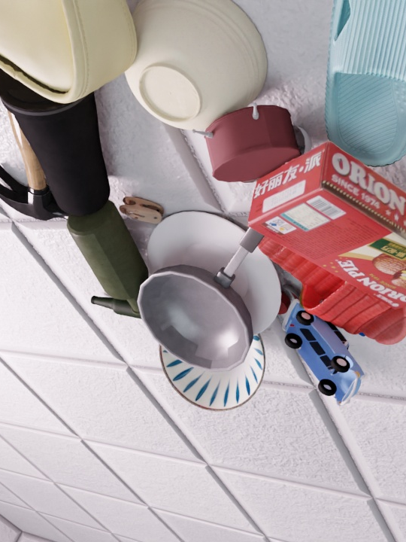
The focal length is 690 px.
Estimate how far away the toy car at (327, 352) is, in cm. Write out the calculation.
Edges: (290, 305), (353, 396)
Real span: about 14.3 cm
Apparent span = sqrt((353 - 290)^2 + (396 - 305)^2) = 111 px
Depth = focal length * real span / apparent span = 690 * 14.3 / 111 = 88.9 cm
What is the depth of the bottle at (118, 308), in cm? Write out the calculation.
Edges: (92, 303), (137, 312)
Real span: about 7.7 cm
Apparent span = sqrt((137 - 92)^2 + (312 - 303)^2) = 46 px
Depth = focal length * real span / apparent span = 690 * 7.7 / 46 = 115.5 cm
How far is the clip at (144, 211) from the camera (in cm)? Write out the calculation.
Edges: (119, 206), (162, 219)
Real span: about 6.1 cm
Apparent span = sqrt((162 - 119)^2 + (219 - 206)^2) = 45 px
Depth = focal length * real span / apparent span = 690 * 6.1 / 45 = 93.5 cm
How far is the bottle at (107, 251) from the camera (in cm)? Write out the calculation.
Edges: (98, 210), (137, 317)
Real span: about 16.1 cm
Apparent span = sqrt((137 - 98)^2 + (317 - 210)^2) = 114 px
Depth = focal length * real span / apparent span = 690 * 16.1 / 114 = 97.4 cm
